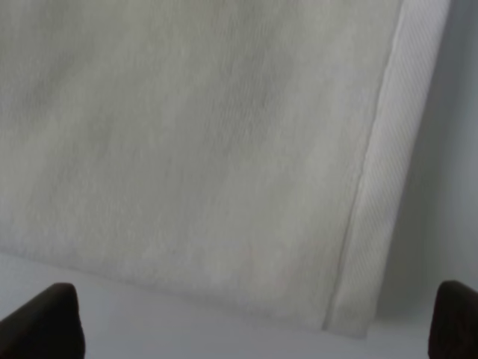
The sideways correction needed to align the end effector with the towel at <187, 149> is 1.1in left.
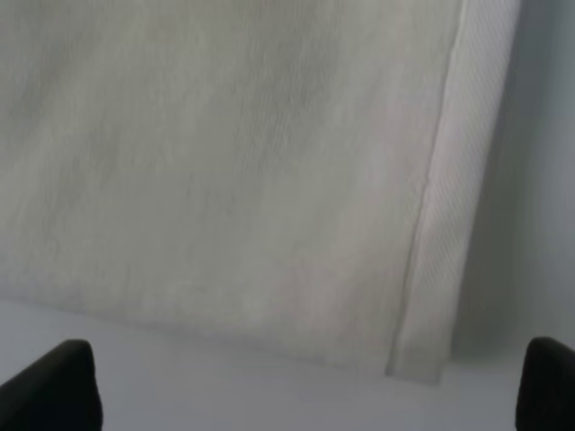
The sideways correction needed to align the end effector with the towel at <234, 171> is 0.9in left.
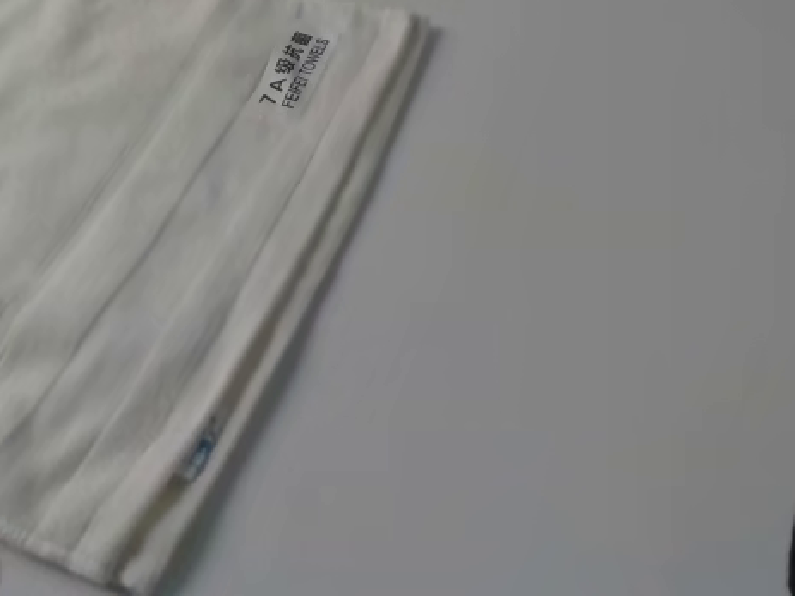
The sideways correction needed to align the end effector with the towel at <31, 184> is 6.2in left.
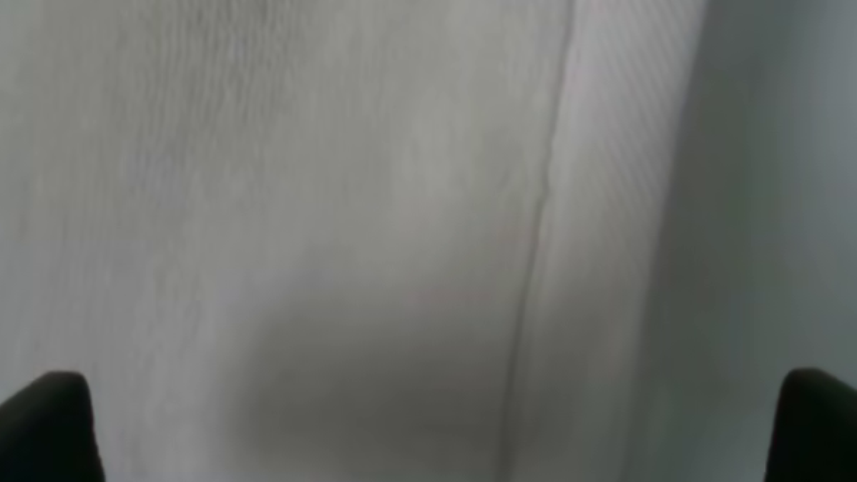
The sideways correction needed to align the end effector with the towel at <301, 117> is 0.8in left.
